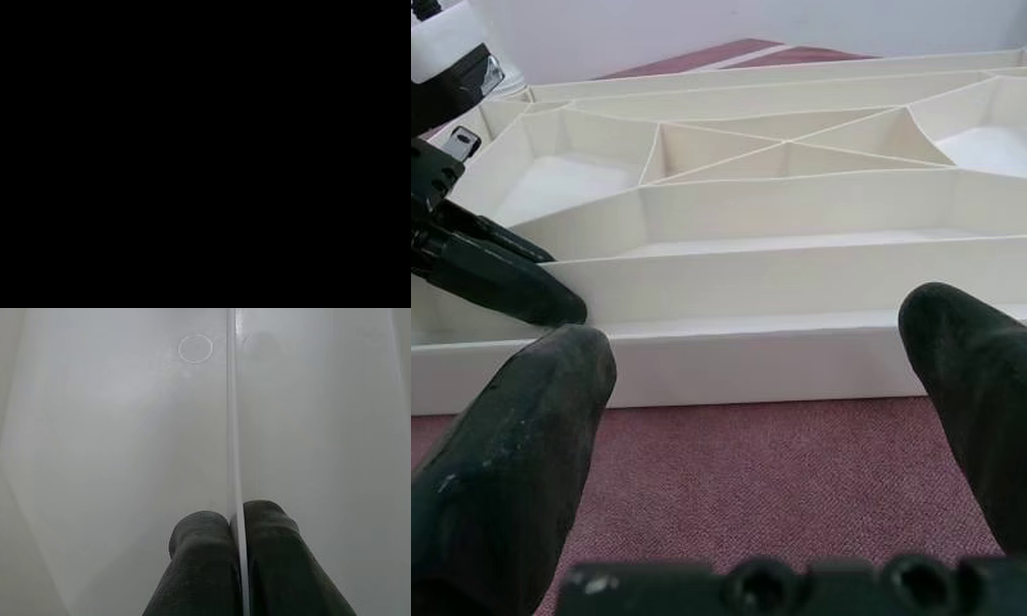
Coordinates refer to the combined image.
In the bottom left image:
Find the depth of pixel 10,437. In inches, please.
approximately 5.6 in
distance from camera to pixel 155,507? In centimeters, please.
approximately 12.3 cm
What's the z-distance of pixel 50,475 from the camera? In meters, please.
approximately 0.133 m
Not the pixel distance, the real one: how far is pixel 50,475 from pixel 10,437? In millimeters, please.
approximately 23 mm
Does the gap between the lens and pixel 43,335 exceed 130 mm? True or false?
true
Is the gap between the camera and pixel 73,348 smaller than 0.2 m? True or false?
true
